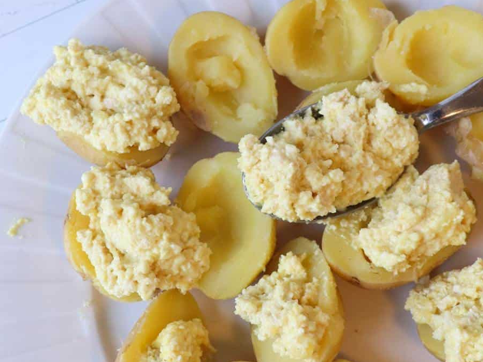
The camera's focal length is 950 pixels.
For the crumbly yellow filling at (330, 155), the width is 3.5 centimetres.
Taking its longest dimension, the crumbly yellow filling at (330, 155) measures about 6.2 centimetres.
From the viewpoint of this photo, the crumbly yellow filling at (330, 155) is 33.4 centimetres away.
